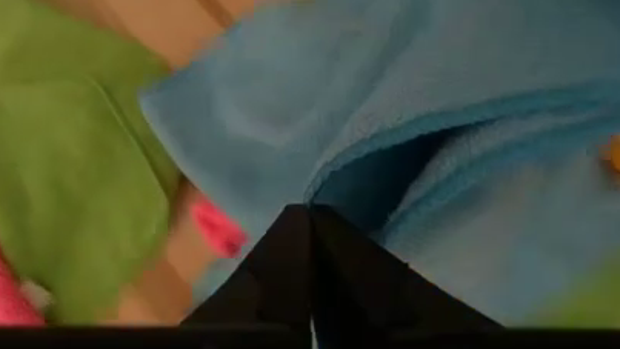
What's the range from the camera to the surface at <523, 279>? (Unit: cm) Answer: 22.9 centimetres.
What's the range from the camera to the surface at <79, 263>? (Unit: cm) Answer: 28.7 centimetres.
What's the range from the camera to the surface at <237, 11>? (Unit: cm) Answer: 28.5 centimetres.
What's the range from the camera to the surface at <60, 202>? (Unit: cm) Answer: 28.2 centimetres.
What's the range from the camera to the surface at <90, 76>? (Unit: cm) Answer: 27.4 centimetres.
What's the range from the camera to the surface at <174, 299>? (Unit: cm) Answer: 28.2 centimetres.
